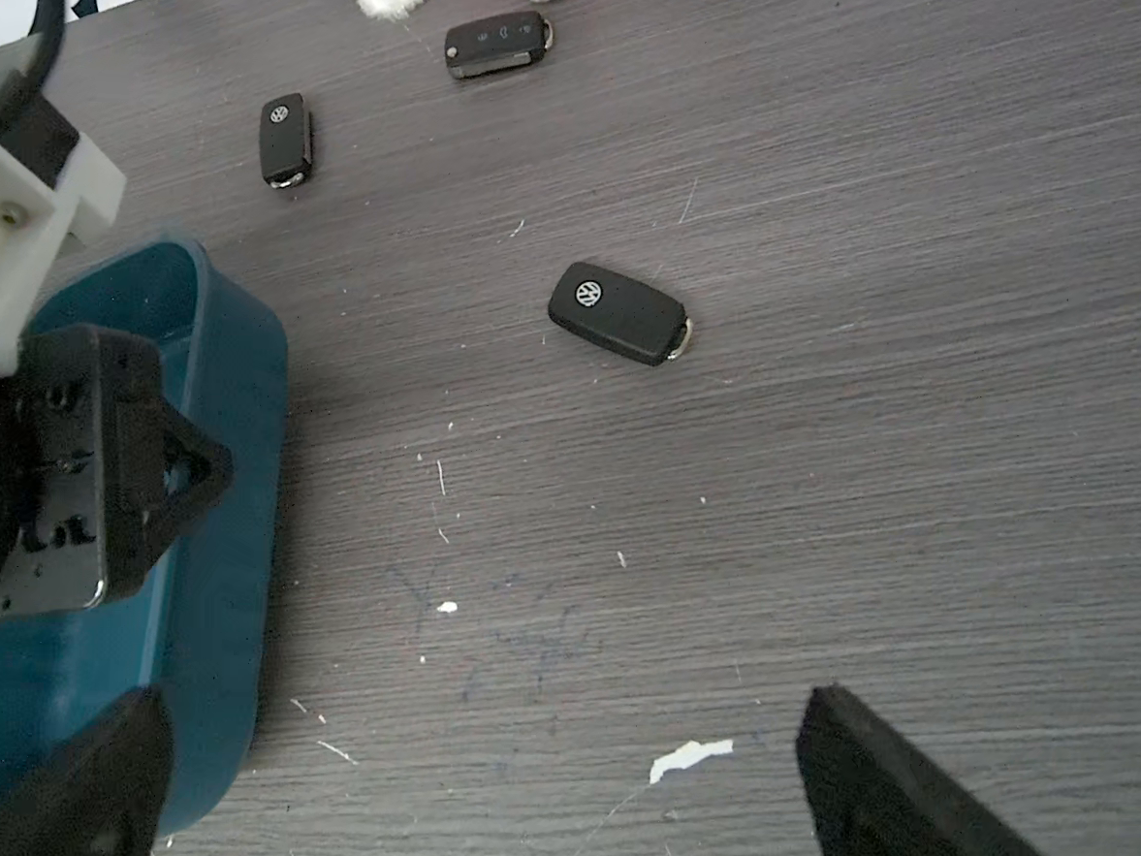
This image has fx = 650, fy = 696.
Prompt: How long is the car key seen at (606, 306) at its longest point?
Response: about 7 cm

